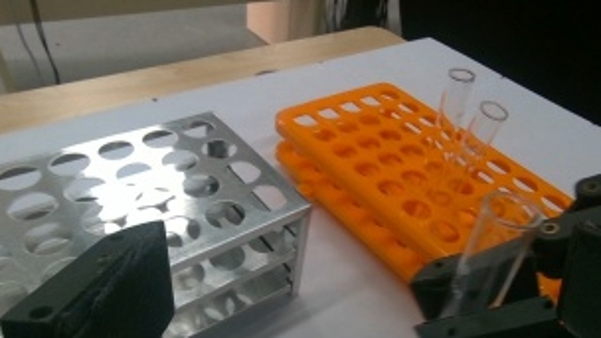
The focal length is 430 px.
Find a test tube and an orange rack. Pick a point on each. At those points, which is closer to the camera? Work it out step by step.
Test tube: at (475, 277), depth ≈ 12.7 cm
Orange rack: at (358, 159), depth ≈ 28.9 cm
Depths: 12.7 < 28.9
Closer: test tube
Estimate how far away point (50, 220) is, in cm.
18.4
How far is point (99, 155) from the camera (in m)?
0.224
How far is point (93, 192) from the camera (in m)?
0.200
